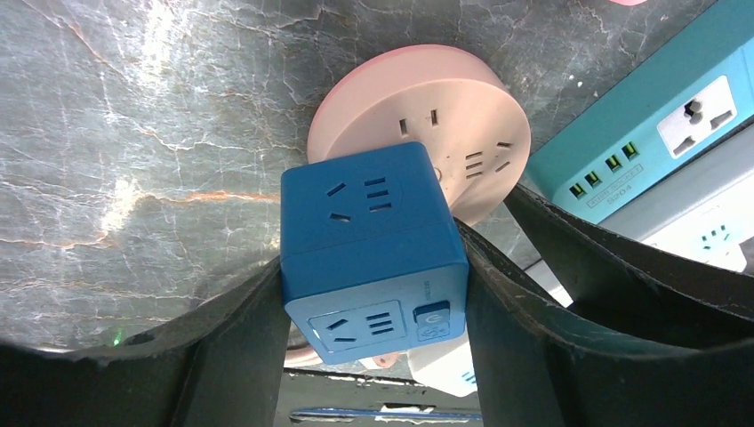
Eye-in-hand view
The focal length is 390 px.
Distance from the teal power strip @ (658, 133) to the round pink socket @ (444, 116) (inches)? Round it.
Approx. 5 in.
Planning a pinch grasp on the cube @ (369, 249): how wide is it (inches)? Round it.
Approx. 2 in.
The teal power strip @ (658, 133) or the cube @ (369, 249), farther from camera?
The teal power strip.
